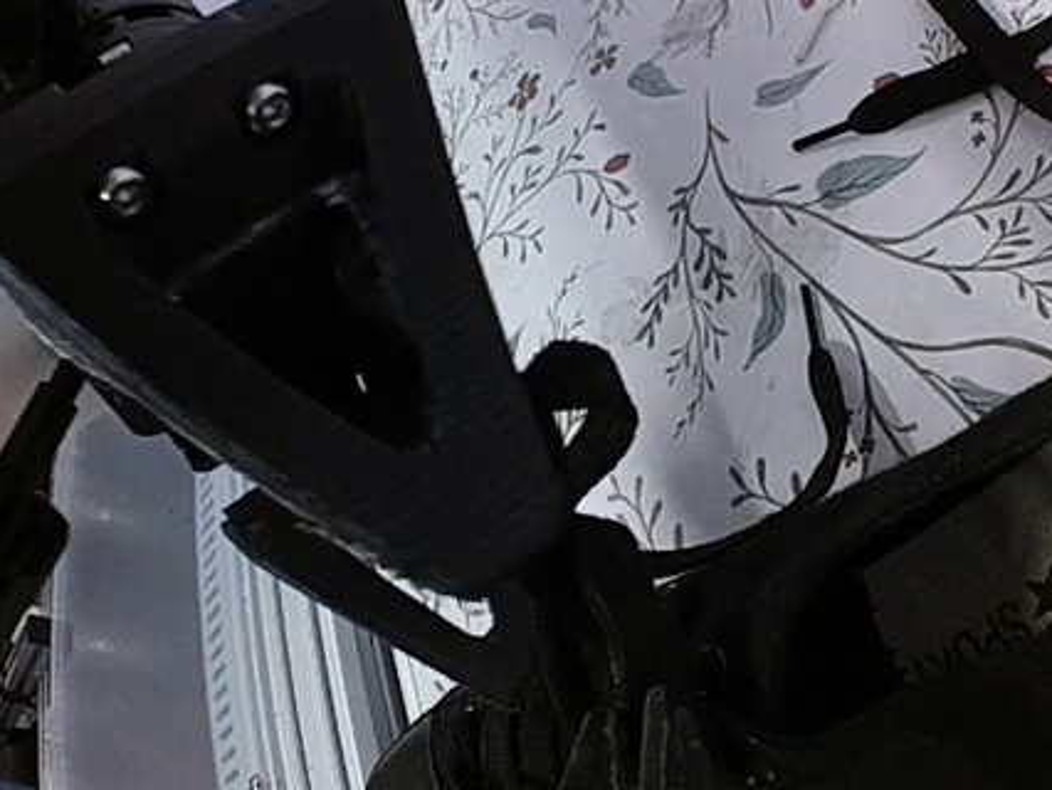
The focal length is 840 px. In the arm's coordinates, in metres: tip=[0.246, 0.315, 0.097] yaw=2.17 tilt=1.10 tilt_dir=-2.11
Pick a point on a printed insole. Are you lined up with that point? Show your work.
Printed insole: pixel (1026, 556)
Where the gripper would land, going straight down: (769, 735)
Error right in the picture ≈ 0.032 m
Error up in the picture ≈ 0.027 m
Picture right, in the arm's axes = (cos(yaw), sin(yaw)) = (cos(2.17), sin(2.17)) = (-0.564, 0.826)
Picture up, in the arm's axes = (-sin(yaw), cos(yaw)) = (-0.826, -0.564)
Move = error right × picture right + error up × picture up = 0.032 × (-0.564, 0.826) + 0.027 × (-0.826, -0.564) = (-0.040, 0.011) m
New position = tip + move = (0.246, 0.315) + (-0.040, 0.011) = (0.206, 0.326) m
Distance to move = √((-0.040)² + 0.011²) = 0.041 m
Lined up (within 0.02 m)? 0.041 ≥ 0.02, so no
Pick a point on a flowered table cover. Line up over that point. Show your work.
Flowered table cover: pixel (623, 92)
Where the gripper would land, going straight down: (769, 735)
Error right in the picture ≈ -0.075 m
Error up in the picture ≈ 0.215 m
Picture right, in the arm's axes = (cos(yaw), sin(yaw)) = (cos(2.17), sin(2.17)) = (-0.564, 0.826)
Picture up, in the arm's axes = (-sin(yaw), cos(yaw)) = (-0.826, -0.564)
Move = error right × picture right + error up × picture up = -0.075 × (-0.564, 0.826) + 0.215 × (-0.826, -0.564) = (-0.135, -0.183) m
New position = tip + move = (0.246, 0.315) + (-0.135, -0.183) = (0.111, 0.132) m
Distance to move = √((-0.135)² + (-0.183)²) = 0.227 m
Lined up before the move (within 0.02 m)? 0.227 ≥ 0.02, so no
